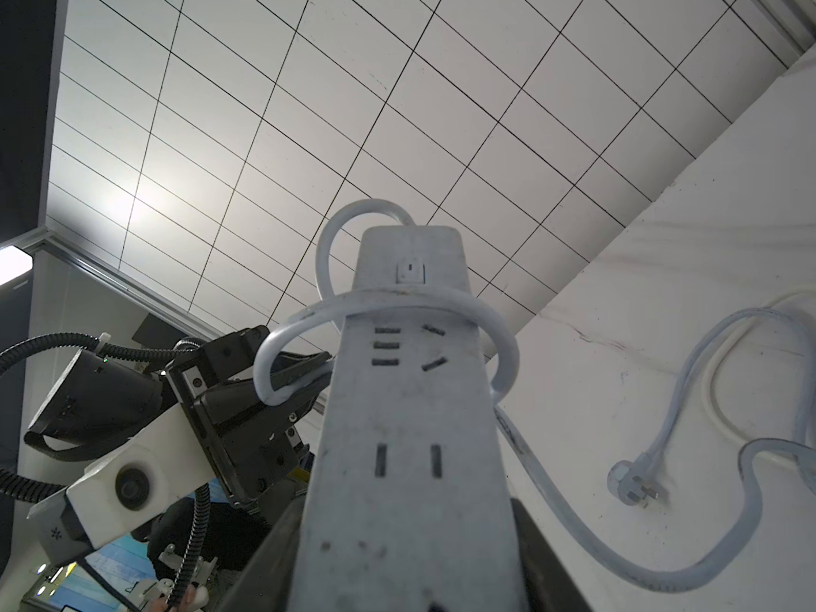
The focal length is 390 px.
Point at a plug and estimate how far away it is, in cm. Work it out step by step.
Pixel: (633, 487)
Edge pixels: (610, 490), (649, 476)
Span in the image = sqrt((649 - 610)^2 + (490 - 476)^2) = 41 px
True span ≈ 4.1 cm
Distance = focal length * true span / span in the image = 390 * 4.1 / 41 = 39.0 cm
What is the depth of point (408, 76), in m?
0.609
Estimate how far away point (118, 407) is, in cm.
25.6
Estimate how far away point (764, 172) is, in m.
0.455
